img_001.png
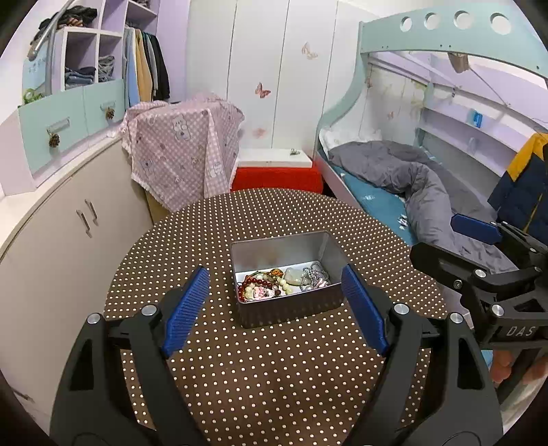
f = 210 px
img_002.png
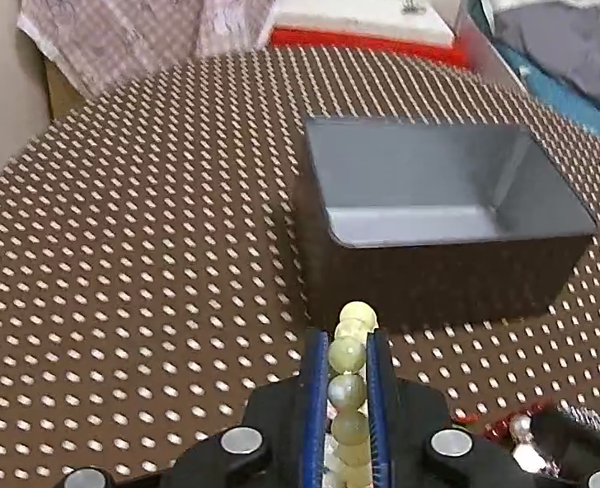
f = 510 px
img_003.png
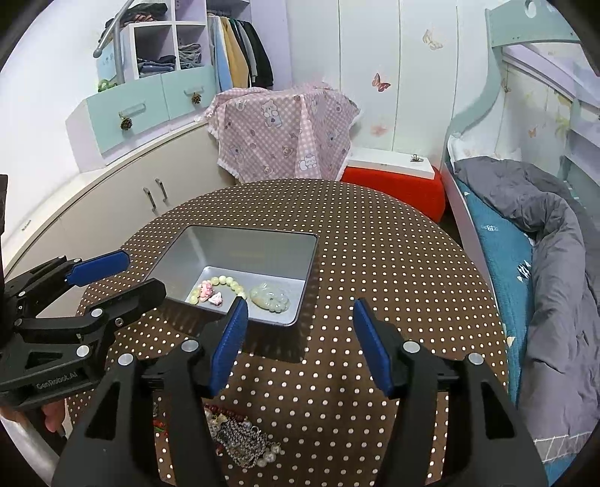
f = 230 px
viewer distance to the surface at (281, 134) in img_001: 1.68 m
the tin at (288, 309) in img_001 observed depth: 0.23 m
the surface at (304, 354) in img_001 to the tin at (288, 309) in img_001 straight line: 0.06 m
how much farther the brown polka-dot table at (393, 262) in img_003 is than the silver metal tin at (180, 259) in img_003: 0.04 m
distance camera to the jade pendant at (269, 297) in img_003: 0.23 m
